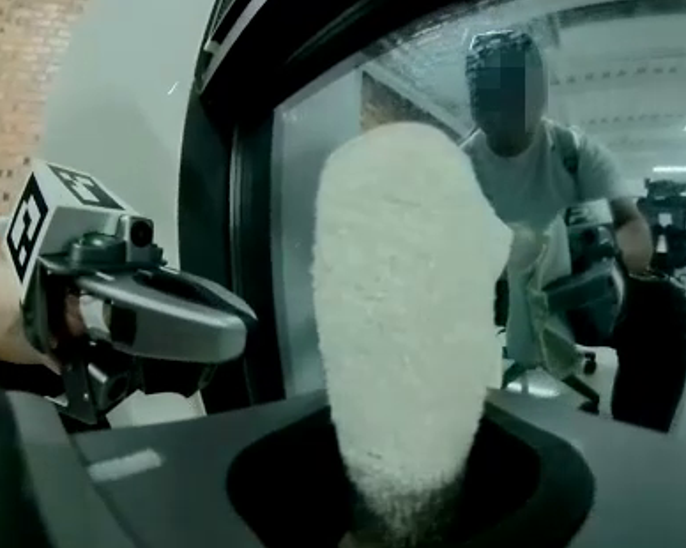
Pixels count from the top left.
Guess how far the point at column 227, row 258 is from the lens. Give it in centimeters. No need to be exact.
55

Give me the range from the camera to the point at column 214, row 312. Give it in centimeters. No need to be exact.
15

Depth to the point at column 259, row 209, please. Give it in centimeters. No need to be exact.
53

